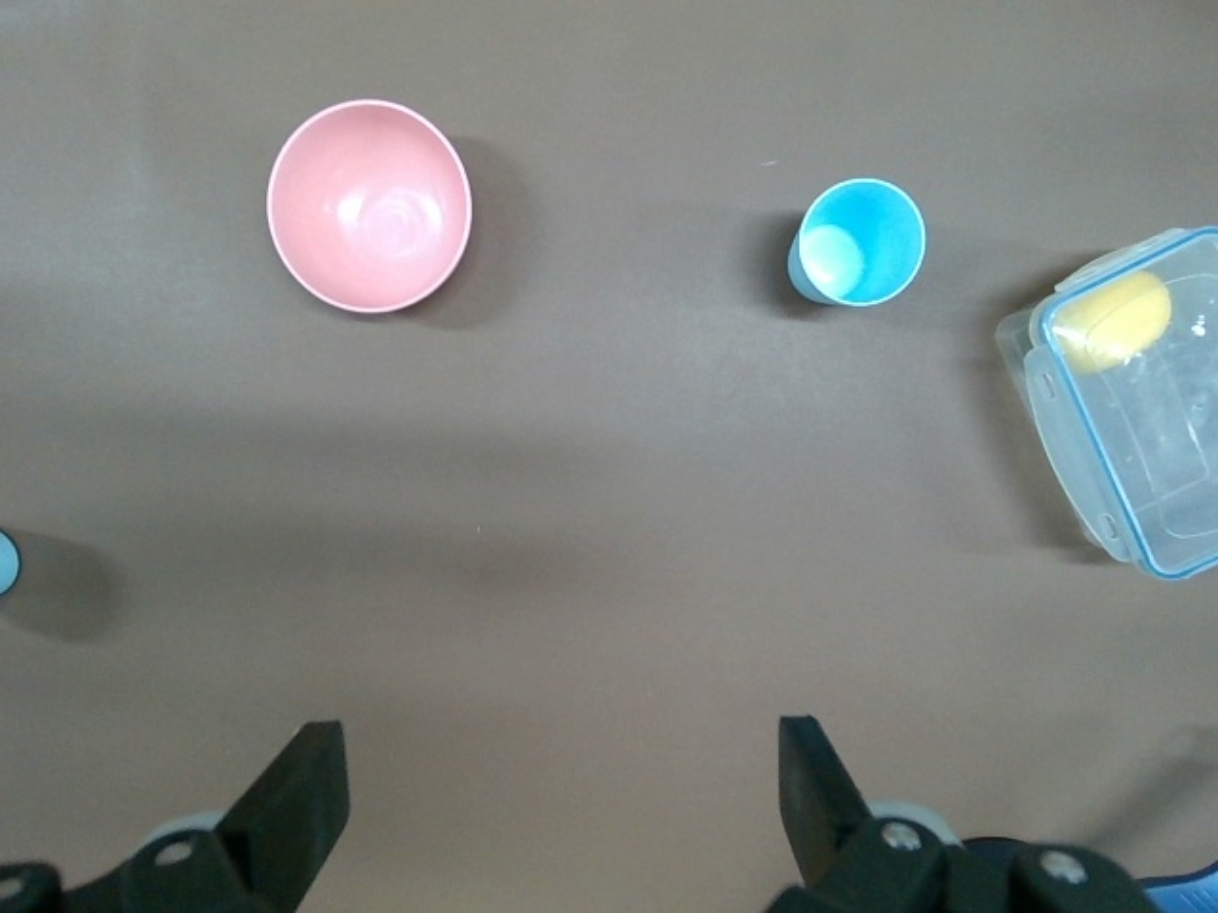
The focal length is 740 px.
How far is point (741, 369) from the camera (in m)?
0.531
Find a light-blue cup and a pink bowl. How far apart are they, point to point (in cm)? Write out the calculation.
Light-blue cup: at (857, 255), depth ≈ 51.5 cm
Pink bowl: at (370, 208), depth ≈ 51.4 cm
Offset in the image plane ≈ 34.3 cm
Depth offset = 51.5 − 51.4 = 0.1 cm
Straight-line distance = √(offset in the image plane² + depth offset²) = √(34.3² + 0.1²) = 34.3 cm
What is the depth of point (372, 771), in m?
0.573
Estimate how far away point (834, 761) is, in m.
0.128
